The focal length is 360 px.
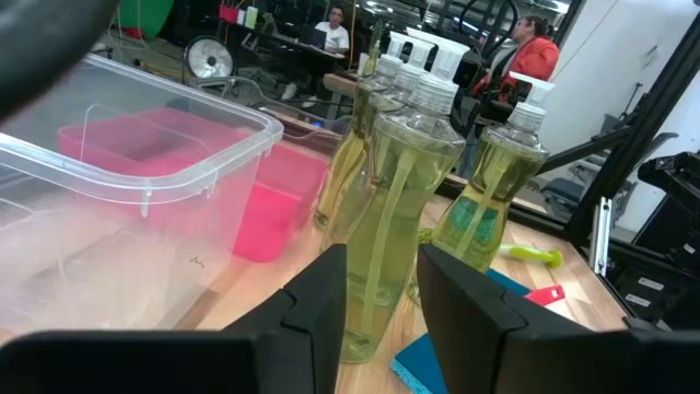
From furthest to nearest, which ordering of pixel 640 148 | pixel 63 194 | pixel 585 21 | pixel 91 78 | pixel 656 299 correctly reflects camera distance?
pixel 585 21, pixel 656 299, pixel 640 148, pixel 91 78, pixel 63 194

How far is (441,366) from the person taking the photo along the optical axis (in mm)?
87

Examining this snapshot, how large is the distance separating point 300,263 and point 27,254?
0.23 metres

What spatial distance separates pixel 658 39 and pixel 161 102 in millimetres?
4451

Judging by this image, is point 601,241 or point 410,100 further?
point 601,241

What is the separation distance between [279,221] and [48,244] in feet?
0.61

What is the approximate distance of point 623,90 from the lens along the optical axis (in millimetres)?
3448

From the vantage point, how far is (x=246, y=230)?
35.2 centimetres

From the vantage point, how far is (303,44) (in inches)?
157.63

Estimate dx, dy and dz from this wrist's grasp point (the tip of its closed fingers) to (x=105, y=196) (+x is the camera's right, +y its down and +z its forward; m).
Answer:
(-0.119, -0.021, 0.045)

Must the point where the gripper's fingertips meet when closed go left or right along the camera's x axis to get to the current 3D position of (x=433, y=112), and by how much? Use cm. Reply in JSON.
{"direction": "right", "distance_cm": 4.1}

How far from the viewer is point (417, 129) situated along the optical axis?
21.4cm

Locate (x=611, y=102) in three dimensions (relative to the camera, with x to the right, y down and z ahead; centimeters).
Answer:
(259.1, -98.0, 349.8)

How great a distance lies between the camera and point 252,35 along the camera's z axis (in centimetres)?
414.2

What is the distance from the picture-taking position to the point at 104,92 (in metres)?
0.33

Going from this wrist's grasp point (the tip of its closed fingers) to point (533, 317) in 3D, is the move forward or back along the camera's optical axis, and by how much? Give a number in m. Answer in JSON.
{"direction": "back", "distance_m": 0.048}

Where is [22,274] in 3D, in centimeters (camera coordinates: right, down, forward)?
(-19.2, 4.3, 20.4)

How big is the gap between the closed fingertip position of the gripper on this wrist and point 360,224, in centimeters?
14.0

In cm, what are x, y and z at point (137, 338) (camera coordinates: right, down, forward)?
(-2.2, 1.4, 3.5)

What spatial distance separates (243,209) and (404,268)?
0.518 ft

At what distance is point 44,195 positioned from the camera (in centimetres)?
17.0

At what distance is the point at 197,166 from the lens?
19.0 centimetres

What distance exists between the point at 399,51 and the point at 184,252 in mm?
234

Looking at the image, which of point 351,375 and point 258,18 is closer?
point 351,375

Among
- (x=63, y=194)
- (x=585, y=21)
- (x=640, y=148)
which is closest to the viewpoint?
(x=63, y=194)

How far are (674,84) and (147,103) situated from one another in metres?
0.77
